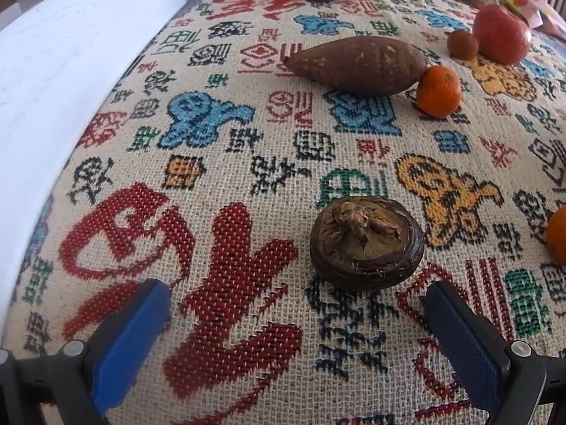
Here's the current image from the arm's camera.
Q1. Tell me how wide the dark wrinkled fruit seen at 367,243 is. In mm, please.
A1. about 40 millimeters

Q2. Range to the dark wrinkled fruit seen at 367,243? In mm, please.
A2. about 98 millimeters

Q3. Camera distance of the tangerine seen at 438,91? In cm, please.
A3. about 15.7 centimeters

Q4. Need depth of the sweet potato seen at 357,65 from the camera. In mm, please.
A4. about 163 millimeters

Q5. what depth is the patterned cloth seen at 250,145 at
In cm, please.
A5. about 15.9 centimeters

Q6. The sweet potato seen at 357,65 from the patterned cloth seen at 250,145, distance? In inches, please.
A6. about 3.0 inches

